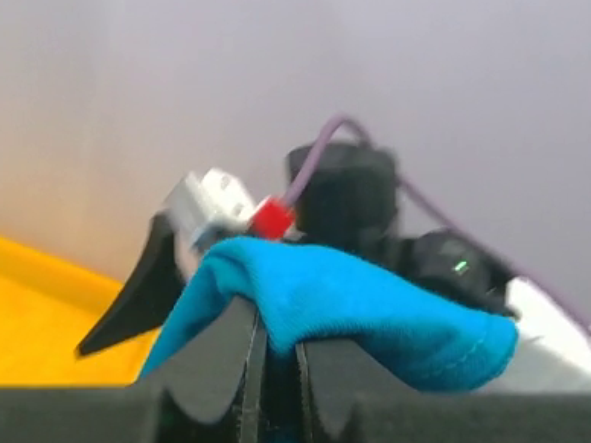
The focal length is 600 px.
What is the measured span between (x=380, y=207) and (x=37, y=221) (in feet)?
2.058

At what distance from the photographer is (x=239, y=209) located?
325 millimetres

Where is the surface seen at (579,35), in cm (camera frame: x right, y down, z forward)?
(29.3, -19.2, 61.5)

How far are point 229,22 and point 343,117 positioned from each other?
17.8 centimetres

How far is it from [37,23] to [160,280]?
18.39 inches

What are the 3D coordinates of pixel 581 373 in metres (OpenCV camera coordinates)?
(0.175, 0.093, 0.368)

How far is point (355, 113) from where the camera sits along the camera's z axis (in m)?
0.688

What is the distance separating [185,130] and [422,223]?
31.5 centimetres

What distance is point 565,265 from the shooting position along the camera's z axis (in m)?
0.742

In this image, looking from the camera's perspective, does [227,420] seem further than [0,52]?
No

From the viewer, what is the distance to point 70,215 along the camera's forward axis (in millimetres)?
828

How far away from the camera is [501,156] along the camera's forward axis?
0.688 m

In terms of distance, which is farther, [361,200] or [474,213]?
[474,213]

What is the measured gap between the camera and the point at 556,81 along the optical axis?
25.18 inches

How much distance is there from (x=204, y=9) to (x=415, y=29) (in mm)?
232

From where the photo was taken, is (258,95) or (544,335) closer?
(544,335)

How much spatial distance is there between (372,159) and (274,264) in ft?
0.892

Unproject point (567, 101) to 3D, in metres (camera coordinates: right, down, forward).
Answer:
(0.294, -0.131, 0.648)

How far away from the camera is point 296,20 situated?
64.8 cm

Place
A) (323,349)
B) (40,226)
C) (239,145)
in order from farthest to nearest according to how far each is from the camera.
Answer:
1. (40,226)
2. (239,145)
3. (323,349)

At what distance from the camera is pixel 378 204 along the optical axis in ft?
1.255

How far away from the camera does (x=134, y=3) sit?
67.3 centimetres

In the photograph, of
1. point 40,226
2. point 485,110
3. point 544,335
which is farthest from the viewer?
point 40,226
